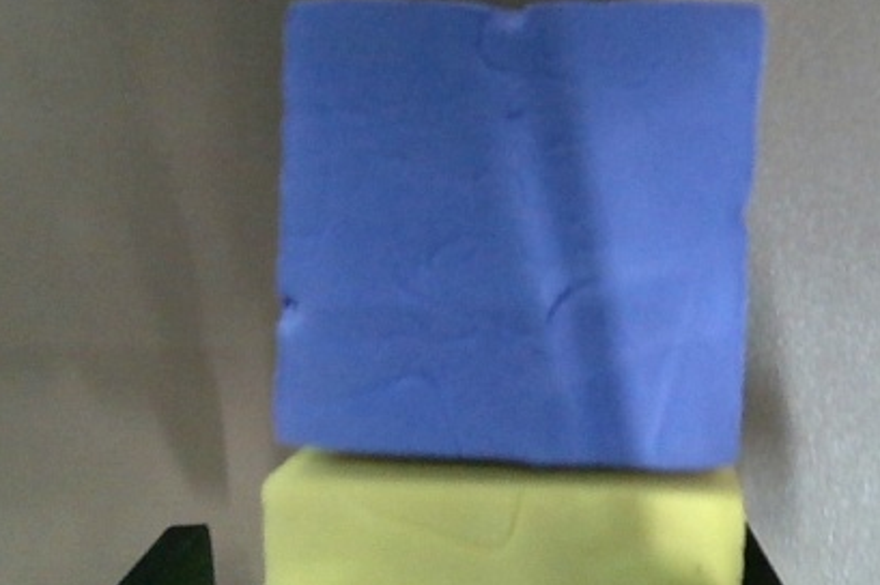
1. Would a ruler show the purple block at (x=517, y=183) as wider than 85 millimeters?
no
